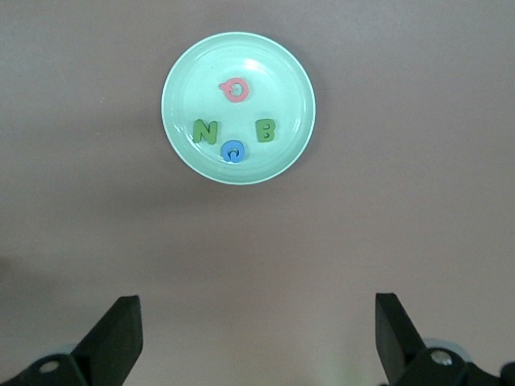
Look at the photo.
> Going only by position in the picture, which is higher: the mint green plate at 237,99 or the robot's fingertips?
the mint green plate at 237,99
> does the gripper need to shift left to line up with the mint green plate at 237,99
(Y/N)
Y
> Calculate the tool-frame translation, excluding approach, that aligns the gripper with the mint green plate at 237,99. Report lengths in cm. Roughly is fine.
5 cm to the left; 9 cm up
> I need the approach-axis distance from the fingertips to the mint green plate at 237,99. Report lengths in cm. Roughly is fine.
38 cm
